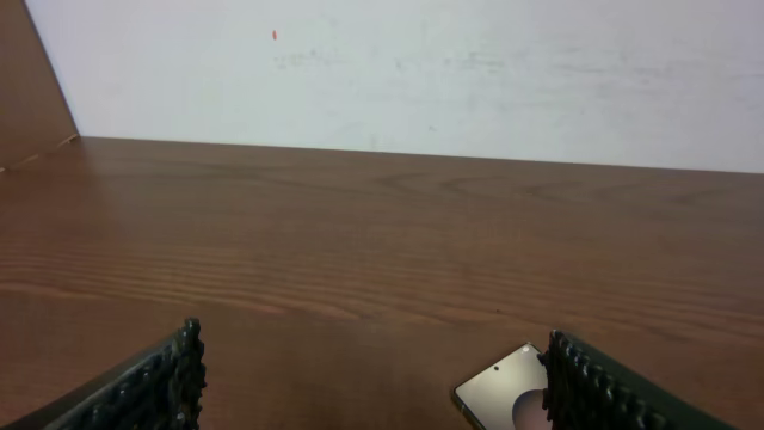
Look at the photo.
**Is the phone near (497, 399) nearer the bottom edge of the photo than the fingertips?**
Yes

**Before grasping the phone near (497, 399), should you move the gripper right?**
Yes

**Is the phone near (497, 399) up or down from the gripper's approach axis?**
Down

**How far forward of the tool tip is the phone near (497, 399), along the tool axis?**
4.1 inches

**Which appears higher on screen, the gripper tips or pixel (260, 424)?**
The gripper tips

